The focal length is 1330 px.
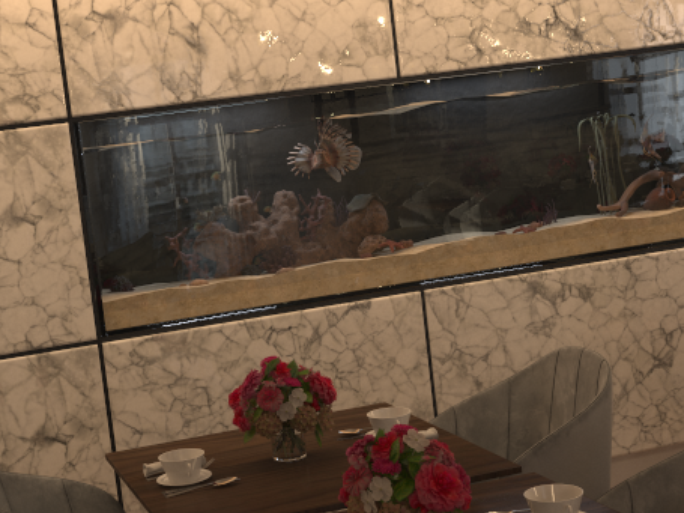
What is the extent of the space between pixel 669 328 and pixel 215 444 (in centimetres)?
232

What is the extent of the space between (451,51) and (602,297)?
45.1 inches

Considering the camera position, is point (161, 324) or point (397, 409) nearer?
point (397, 409)

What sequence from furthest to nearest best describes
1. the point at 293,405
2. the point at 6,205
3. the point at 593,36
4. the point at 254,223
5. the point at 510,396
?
the point at 593,36 > the point at 254,223 > the point at 6,205 > the point at 510,396 > the point at 293,405

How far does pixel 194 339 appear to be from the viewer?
4.79 m

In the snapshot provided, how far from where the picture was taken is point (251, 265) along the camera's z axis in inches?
192

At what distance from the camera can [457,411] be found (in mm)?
4118

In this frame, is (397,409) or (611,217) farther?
(611,217)

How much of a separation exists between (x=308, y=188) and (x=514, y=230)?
85 cm

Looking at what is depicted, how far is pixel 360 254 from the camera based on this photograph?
5012mm

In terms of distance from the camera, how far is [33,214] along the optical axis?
4.56 meters

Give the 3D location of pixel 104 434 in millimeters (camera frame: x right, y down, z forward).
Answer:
(-847, 634, 4702)

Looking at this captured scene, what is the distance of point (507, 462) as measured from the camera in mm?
3412

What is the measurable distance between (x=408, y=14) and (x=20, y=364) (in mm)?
1917

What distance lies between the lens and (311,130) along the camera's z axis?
4911 millimetres

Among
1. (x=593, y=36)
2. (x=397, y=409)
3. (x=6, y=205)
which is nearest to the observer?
(x=397, y=409)

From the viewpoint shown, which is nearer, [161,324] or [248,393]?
[248,393]

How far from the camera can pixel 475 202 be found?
5159mm

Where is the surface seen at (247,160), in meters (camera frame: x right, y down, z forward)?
(-0.35, -0.35, 4.83)

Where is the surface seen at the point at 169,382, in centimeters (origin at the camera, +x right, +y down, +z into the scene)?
(-62, 46, 477)

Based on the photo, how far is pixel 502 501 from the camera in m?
3.10

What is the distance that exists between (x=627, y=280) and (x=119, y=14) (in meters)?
2.26

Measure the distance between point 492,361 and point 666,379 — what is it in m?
0.77
